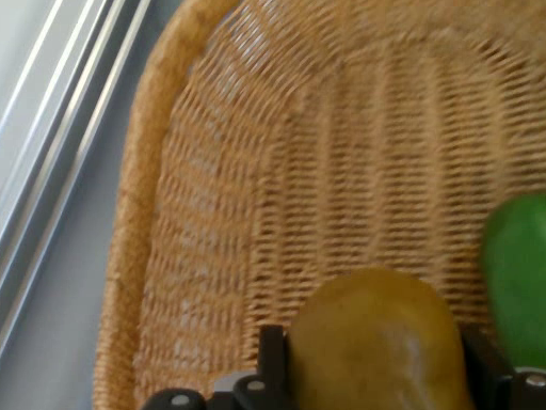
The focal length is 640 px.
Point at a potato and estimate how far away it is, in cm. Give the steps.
Pixel: (384, 365)
Endpoints: (293, 383), (463, 354)
Apparent size = sqrt((463 - 293)**2 + (383 - 354)**2) = 172 px
Real size ~ 4.2 cm
Depth = focal length * real size / apparent size = 640 * 4.2 / 172 = 15.6 cm
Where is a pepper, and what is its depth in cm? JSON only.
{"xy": [542, 283], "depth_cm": 24.6}
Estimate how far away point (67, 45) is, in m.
0.513
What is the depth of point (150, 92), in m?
0.328
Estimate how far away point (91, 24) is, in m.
0.515
